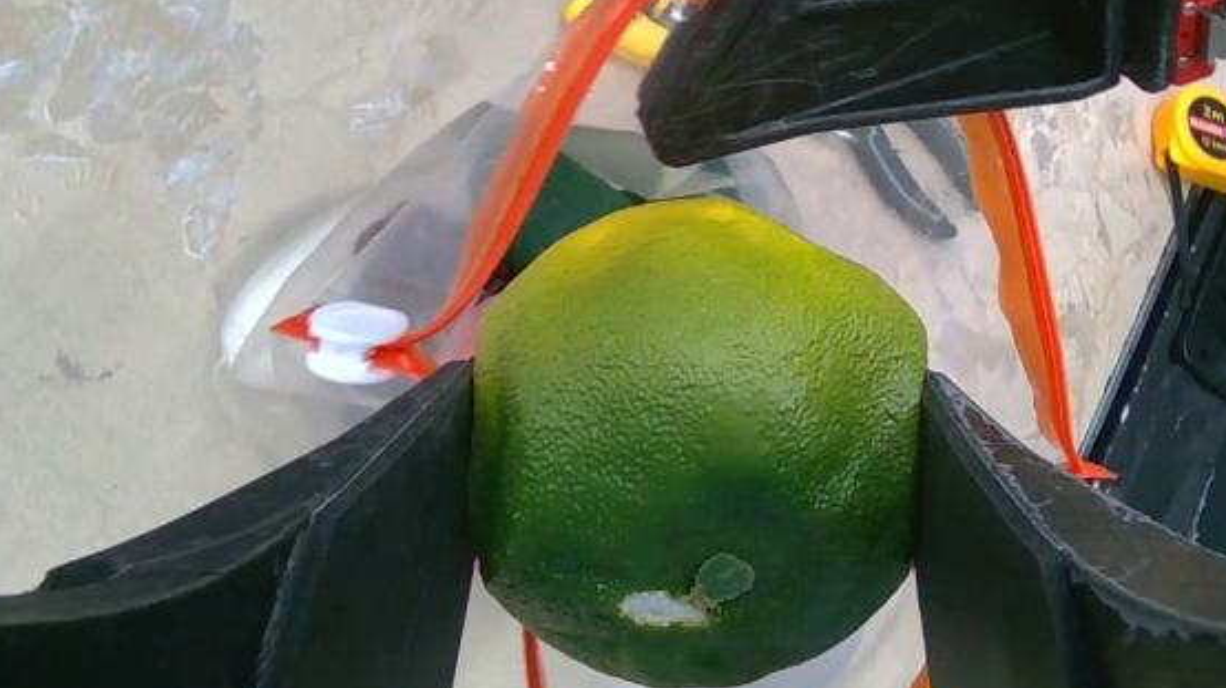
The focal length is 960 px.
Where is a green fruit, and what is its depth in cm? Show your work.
Location: (700, 357)
Edge pixels: (686, 686), (709, 197)
Apparent size = √((709 - 686)² + (686 - 197)²) = 490 px
Actual size ≈ 6.6 cm
Distance = focal length · actual size / apparent size = 960 · 6.6 / 490 = 12.9 cm
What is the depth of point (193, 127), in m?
0.351
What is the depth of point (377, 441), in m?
0.107
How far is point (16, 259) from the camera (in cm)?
31.9
